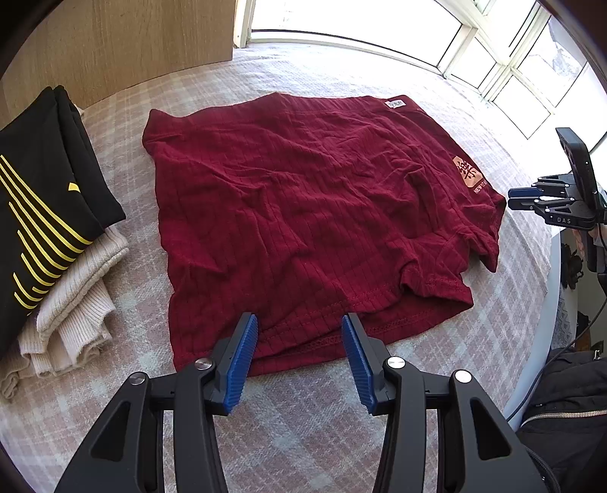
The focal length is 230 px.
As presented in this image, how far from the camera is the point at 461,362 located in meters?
0.13

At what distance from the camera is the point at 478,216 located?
0.19 metres

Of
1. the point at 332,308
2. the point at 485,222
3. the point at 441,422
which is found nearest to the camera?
the point at 441,422

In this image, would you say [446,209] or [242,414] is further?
[446,209]

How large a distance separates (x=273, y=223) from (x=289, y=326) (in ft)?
0.21

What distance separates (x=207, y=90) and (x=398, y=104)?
26.0 centimetres

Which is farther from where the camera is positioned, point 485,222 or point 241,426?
point 485,222

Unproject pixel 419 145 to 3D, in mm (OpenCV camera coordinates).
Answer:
(143, -132, 229)

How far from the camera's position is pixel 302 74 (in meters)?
0.26

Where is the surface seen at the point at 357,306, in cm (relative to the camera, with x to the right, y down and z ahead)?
(3.4, 3.1, 13.6)

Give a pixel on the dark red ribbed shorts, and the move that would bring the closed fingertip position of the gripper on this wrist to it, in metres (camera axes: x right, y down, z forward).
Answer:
[303,197], offset (0.003, -0.074, 0.027)

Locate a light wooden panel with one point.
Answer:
(132, 42)

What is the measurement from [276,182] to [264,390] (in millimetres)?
133

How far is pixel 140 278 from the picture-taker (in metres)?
0.11

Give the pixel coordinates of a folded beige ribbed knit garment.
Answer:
[71,303]

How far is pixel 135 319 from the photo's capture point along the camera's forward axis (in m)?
0.10

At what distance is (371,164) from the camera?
19.2 centimetres

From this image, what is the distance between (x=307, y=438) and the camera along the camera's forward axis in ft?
0.32

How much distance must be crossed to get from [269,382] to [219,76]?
33.3cm

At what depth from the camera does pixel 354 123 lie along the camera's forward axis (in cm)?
21.8
